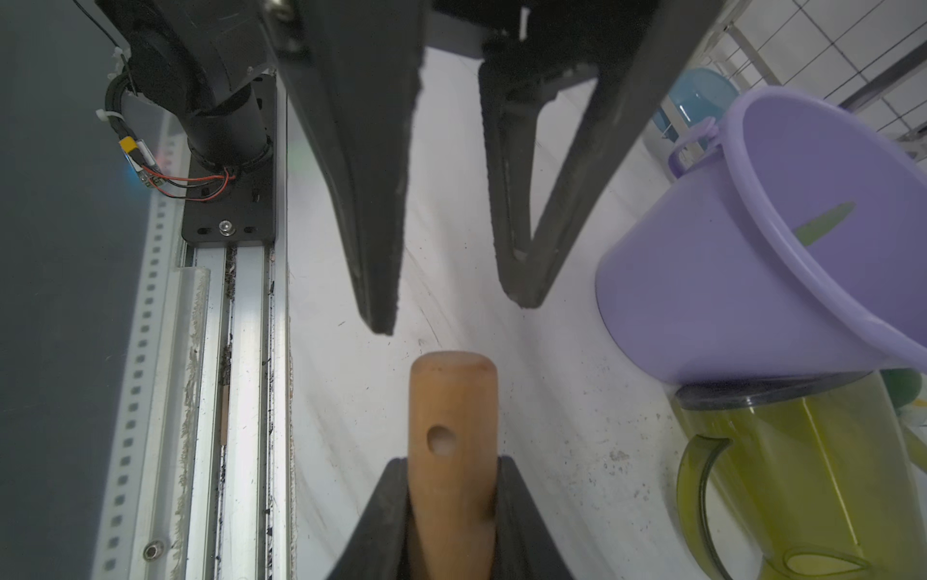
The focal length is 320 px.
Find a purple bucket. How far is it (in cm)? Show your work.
Location: (722, 303)
Endpoints: (754, 90), (768, 376)
Size in the image = √((768 - 754)² + (376 - 90)²) = 286 px
True size ≈ 20.2 cm
Distance from the camera = focal length · true size / size in the image = 320 · 20.2 / 286 = 22.6 cm
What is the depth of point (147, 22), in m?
0.184
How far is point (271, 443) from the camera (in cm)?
23.7
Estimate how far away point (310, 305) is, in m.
0.282
